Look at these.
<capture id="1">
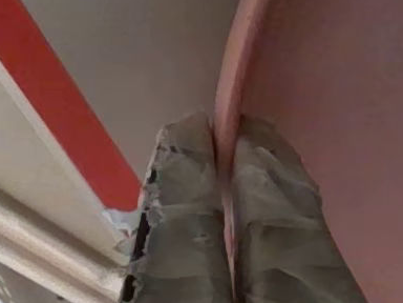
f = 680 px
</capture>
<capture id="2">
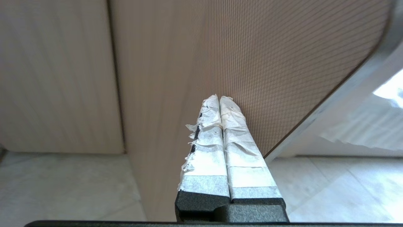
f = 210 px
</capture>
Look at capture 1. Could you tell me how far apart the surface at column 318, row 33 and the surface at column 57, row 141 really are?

0.059 metres

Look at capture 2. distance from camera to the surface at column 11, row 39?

0.408 metres

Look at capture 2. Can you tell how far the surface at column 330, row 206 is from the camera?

0.997 metres

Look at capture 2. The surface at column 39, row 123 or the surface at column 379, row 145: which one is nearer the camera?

the surface at column 39, row 123

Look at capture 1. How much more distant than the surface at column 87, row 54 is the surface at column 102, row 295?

0.140 metres

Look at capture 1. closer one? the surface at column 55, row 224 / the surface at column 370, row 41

the surface at column 370, row 41

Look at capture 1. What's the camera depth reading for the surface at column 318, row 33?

0.147 metres

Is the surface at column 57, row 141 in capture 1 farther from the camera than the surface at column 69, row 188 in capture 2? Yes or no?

no

